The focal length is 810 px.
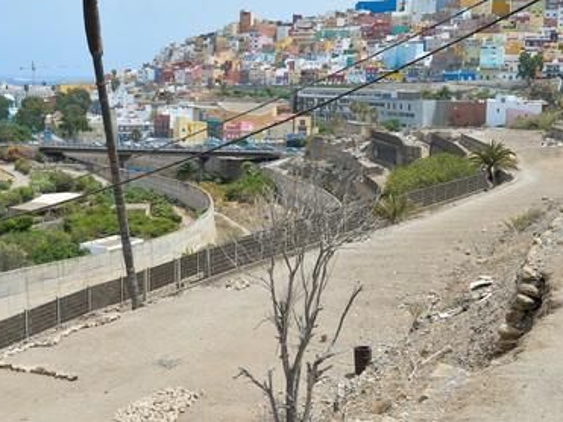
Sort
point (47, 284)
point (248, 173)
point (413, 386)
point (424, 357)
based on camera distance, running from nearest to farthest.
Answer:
point (413, 386)
point (424, 357)
point (47, 284)
point (248, 173)

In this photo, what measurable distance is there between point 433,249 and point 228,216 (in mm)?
26338

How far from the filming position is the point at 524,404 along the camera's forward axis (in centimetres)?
601

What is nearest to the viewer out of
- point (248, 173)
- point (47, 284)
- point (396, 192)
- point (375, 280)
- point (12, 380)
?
point (12, 380)

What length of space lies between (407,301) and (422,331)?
172 inches

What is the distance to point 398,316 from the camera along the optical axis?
14.5m

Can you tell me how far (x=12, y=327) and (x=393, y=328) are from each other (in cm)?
706

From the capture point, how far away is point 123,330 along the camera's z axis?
51.0 ft

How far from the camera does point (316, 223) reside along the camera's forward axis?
10848mm

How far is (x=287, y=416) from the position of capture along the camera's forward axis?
26.2 ft

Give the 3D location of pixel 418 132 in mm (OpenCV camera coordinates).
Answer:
(9116, -5220, 54604)

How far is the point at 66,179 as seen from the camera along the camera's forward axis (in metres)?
61.2

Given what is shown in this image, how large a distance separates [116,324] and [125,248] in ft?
8.58

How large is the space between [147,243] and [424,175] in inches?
436

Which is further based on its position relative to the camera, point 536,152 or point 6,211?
point 6,211

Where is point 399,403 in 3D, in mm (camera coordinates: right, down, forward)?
(1081, 1754, 7456)

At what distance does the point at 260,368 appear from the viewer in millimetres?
12518

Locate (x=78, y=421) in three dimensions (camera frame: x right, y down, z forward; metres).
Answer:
(-2.77, 2.86, 11.00)

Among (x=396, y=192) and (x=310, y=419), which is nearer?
(x=310, y=419)

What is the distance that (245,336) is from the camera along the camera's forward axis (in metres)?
14.3

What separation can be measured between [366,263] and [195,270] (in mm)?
4139

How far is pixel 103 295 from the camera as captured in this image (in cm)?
1790

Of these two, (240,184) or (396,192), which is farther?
(240,184)
